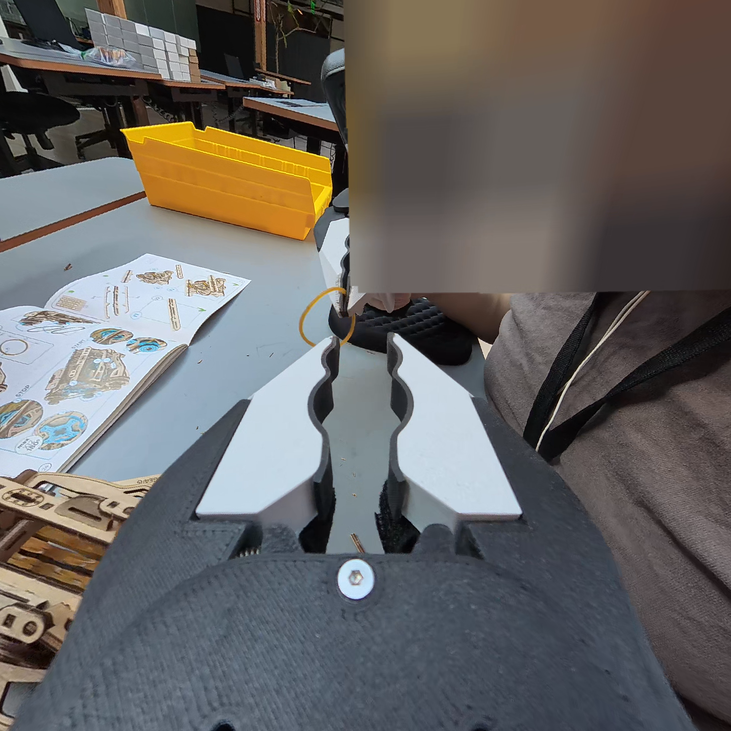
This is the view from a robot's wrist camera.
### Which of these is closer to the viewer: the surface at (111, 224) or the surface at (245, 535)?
the surface at (245, 535)

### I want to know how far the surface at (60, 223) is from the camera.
42 cm

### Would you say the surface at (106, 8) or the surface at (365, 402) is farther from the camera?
the surface at (106, 8)

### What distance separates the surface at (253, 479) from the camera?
7 cm

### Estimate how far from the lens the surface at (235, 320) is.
35 cm

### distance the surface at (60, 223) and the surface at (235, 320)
31 cm

